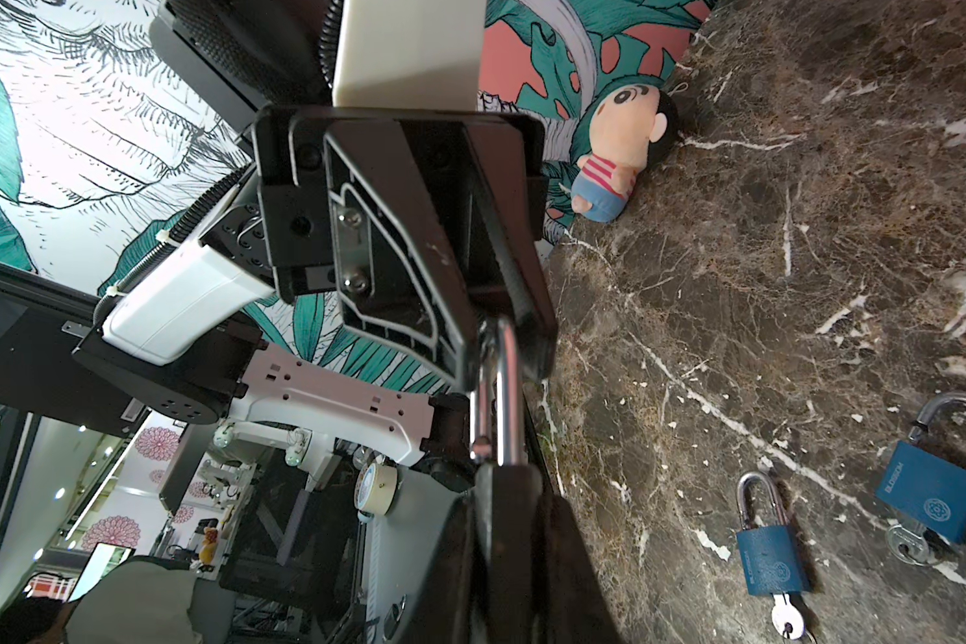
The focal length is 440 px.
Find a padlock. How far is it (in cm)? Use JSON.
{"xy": [766, 543], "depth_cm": 29.0}
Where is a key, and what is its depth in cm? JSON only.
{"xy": [788, 619], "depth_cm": 26.8}
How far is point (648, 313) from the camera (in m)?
0.488
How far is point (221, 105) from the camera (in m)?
0.204
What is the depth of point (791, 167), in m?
0.404
